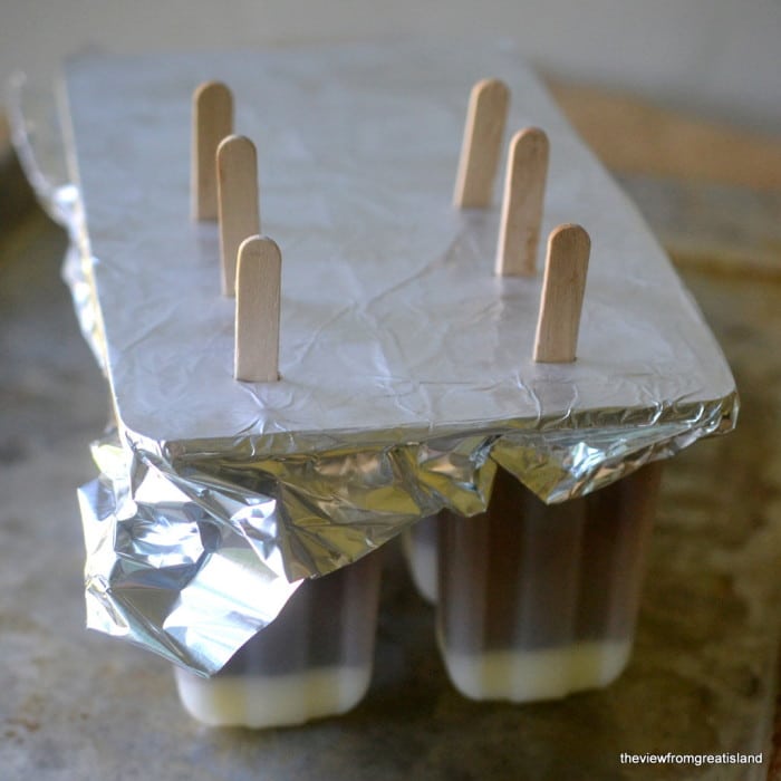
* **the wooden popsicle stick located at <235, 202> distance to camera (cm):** 41.2
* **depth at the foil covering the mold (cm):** 40.4
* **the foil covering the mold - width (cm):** 13.6
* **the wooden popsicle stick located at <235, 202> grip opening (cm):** 1.0
